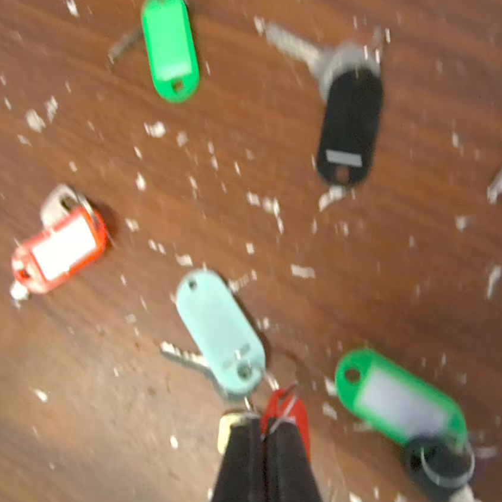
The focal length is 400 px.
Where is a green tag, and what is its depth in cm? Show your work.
Location: (174, 68)
Edge pixels: (146, 48), (193, 39)
Size in pixels = √((193 - 146)² + (48 - 39)²) = 48 px
Actual size ≈ 2.3 cm
Depth = focal length × actual size / size in pixels = 400 × 2.3 / 48 = 19.2 cm
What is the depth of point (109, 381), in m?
0.18
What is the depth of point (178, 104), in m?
0.20
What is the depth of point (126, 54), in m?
0.21
